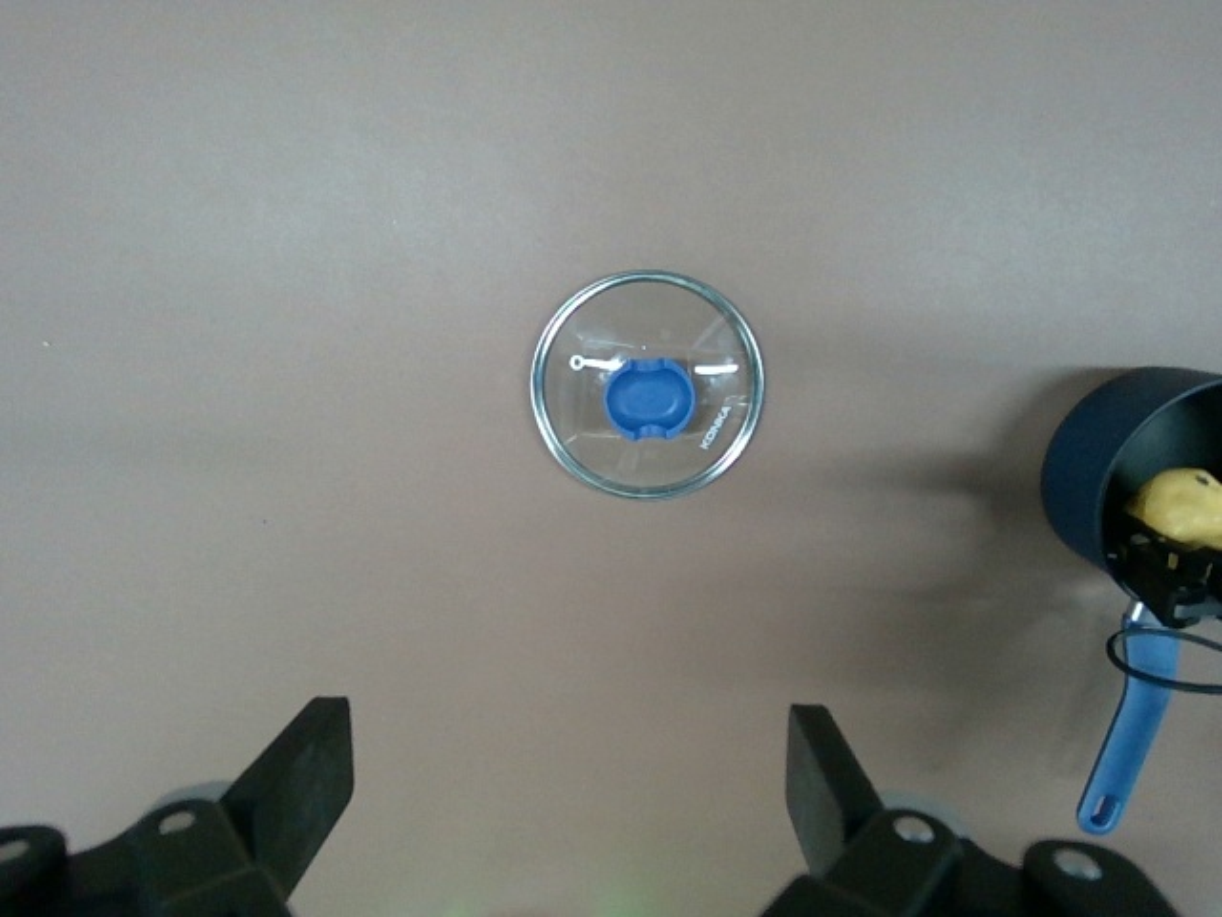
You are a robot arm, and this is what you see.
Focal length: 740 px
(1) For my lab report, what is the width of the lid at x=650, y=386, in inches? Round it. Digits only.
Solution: 7
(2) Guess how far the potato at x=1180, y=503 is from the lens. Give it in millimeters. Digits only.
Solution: 474
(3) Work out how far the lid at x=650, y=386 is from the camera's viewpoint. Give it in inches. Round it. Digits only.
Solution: 20
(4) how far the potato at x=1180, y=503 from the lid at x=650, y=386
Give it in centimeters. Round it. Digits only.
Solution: 35
